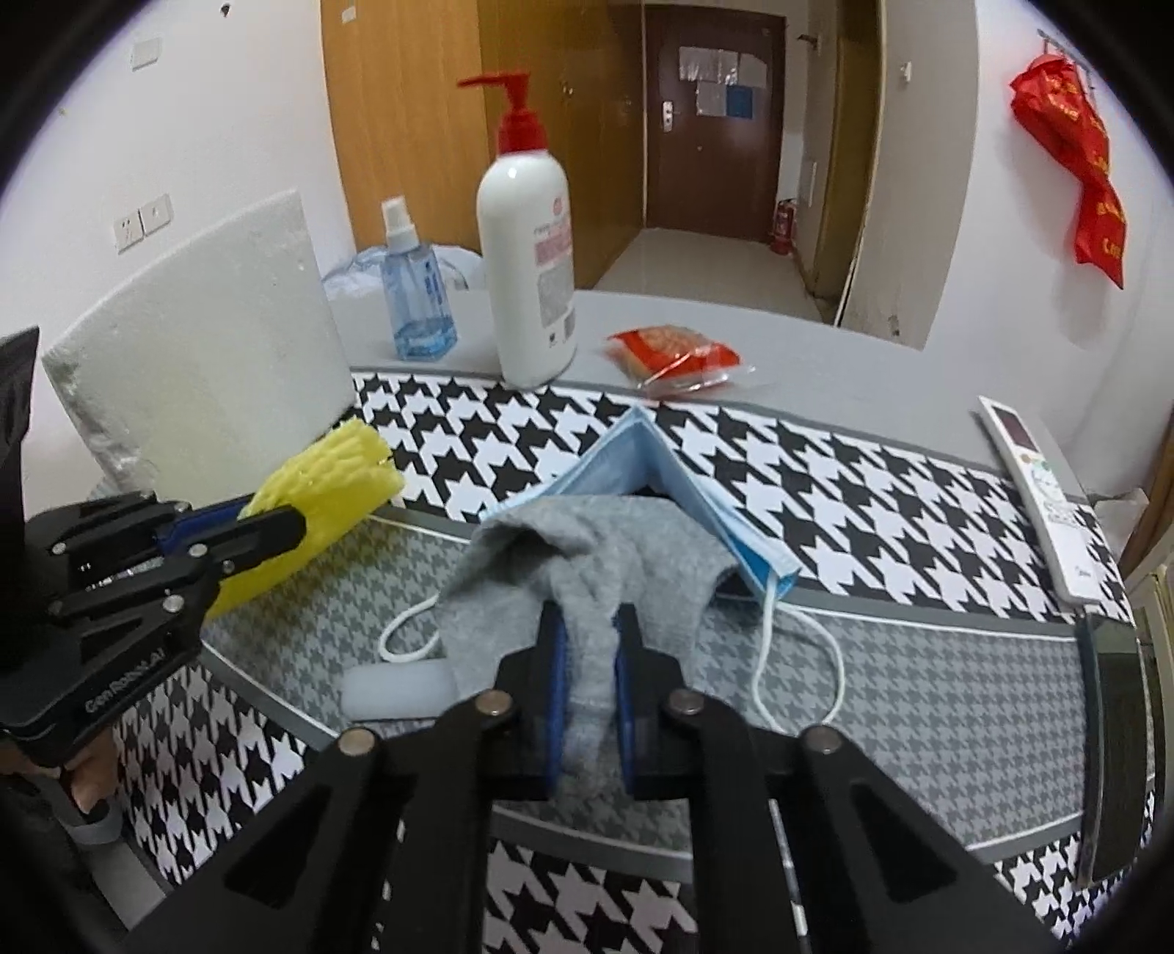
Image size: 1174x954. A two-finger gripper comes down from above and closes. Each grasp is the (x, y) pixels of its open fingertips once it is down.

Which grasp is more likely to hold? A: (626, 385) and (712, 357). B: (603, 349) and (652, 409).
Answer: A

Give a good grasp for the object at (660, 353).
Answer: [[612, 360], [746, 374]]

